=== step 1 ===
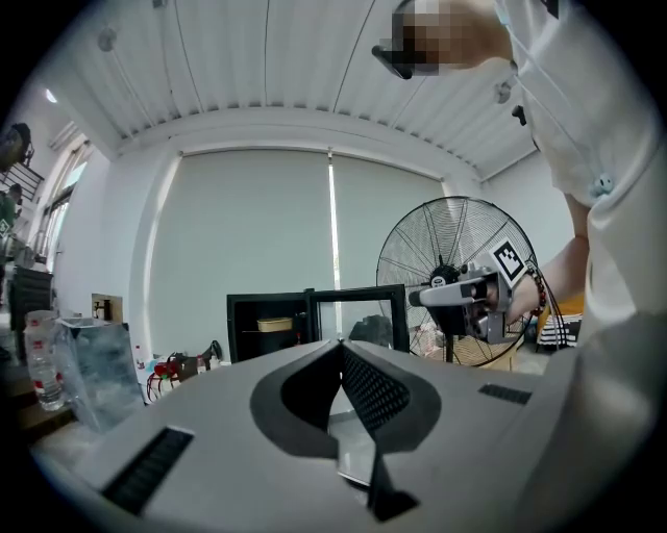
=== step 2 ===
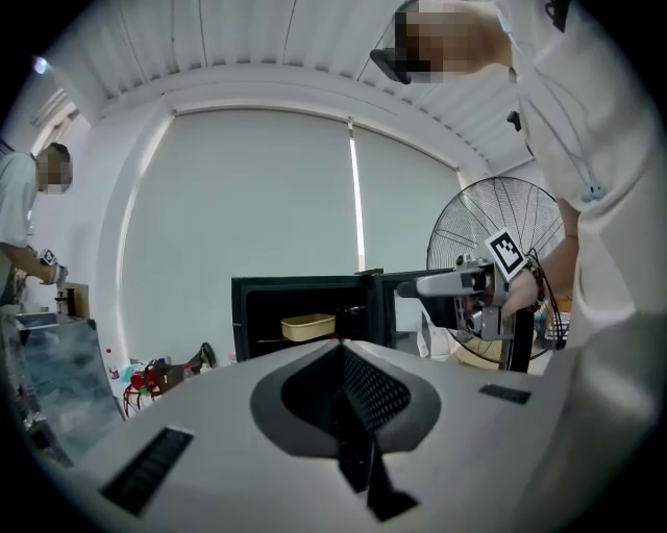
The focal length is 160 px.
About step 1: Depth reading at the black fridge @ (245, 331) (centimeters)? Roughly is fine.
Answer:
63 centimeters.
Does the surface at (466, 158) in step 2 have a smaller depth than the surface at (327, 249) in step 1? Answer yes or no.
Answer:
No.
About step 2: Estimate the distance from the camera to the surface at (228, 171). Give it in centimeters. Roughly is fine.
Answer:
85 centimeters.
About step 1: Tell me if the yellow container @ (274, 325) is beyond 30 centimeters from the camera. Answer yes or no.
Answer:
Yes.
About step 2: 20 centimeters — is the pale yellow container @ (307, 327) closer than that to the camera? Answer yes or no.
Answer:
No.
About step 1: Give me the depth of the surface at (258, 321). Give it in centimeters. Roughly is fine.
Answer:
68 centimeters.
